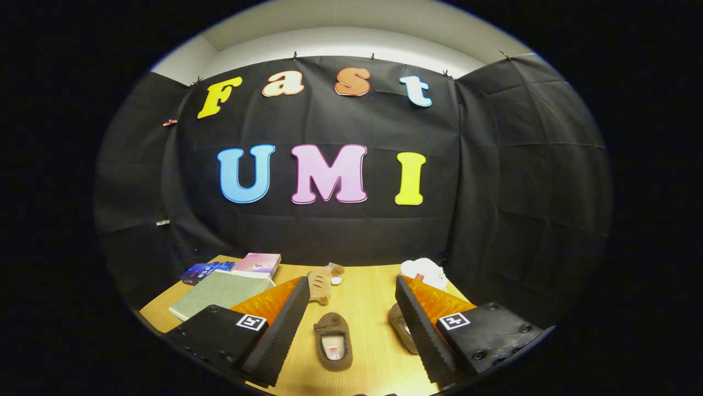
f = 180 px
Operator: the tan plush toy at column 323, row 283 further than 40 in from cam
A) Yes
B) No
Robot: B) No
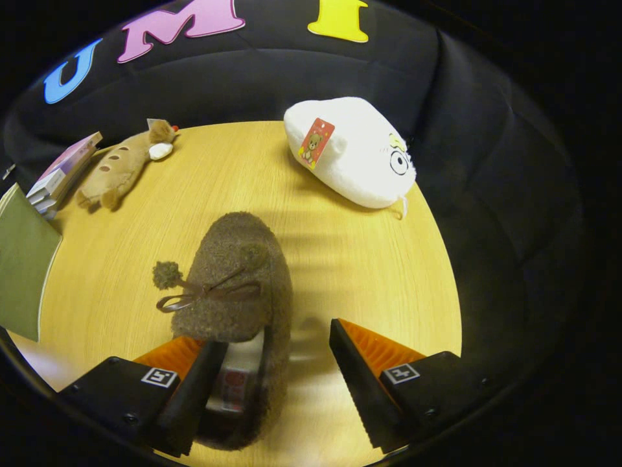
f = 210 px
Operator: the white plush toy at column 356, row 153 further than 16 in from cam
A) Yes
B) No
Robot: B) No
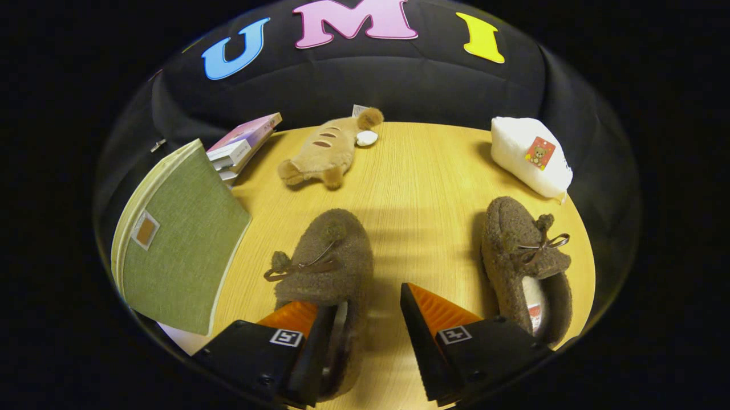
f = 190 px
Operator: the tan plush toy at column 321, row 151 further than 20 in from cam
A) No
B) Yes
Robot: A) No
